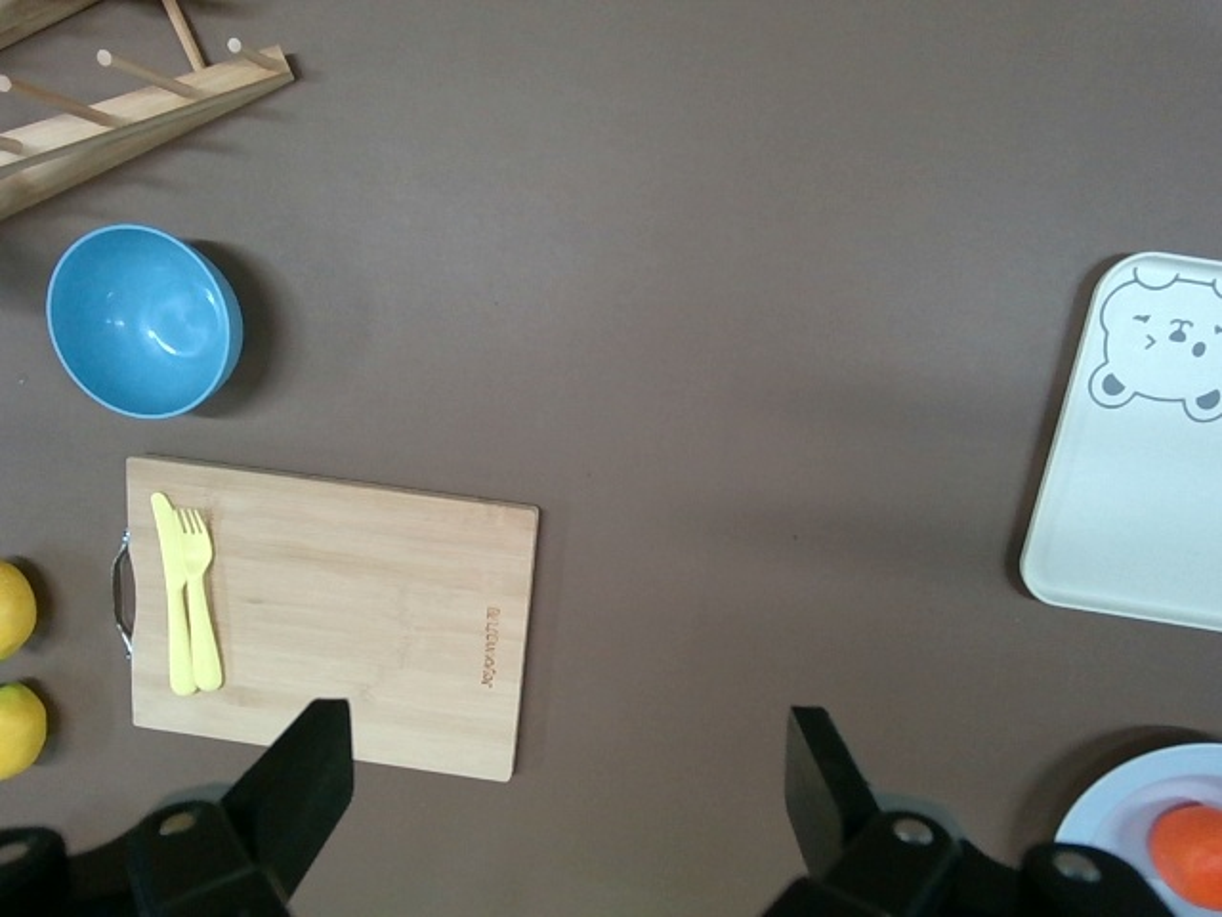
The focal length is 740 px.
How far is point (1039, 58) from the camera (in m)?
0.503
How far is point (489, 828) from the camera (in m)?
0.646
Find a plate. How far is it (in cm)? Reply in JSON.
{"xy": [1114, 816], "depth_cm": 60.0}
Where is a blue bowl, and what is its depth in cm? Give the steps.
Position in the image: (142, 314)
Opposite edges: (78, 383), (203, 258)
Apparent size = √((203 - 78)² + (383 - 258)²) = 177 px
Actual size ≈ 13.0 cm
Depth = focal length × actual size / apparent size = 740 × 13.0 / 177 = 54.4 cm
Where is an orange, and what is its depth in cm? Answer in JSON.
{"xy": [1186, 835], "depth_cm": 57.9}
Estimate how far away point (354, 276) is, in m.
0.556
